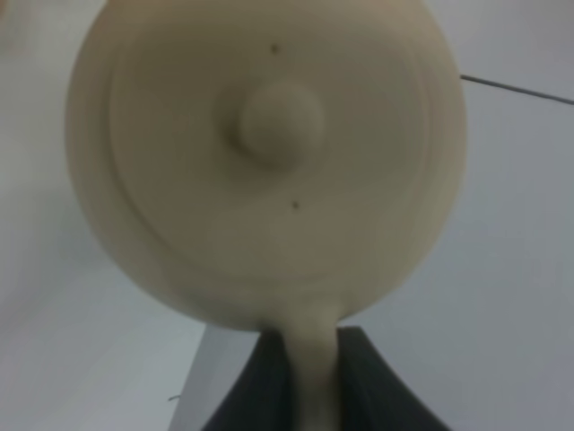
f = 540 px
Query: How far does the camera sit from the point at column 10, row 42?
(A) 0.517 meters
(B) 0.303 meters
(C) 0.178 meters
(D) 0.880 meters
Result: C
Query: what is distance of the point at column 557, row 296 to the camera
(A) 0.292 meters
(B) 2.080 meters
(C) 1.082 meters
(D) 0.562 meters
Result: A
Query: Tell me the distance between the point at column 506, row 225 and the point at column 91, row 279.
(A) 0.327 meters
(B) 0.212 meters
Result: B
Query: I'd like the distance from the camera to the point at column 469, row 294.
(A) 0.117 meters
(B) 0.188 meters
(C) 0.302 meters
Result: C
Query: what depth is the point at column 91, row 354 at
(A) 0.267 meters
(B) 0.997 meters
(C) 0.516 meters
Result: A
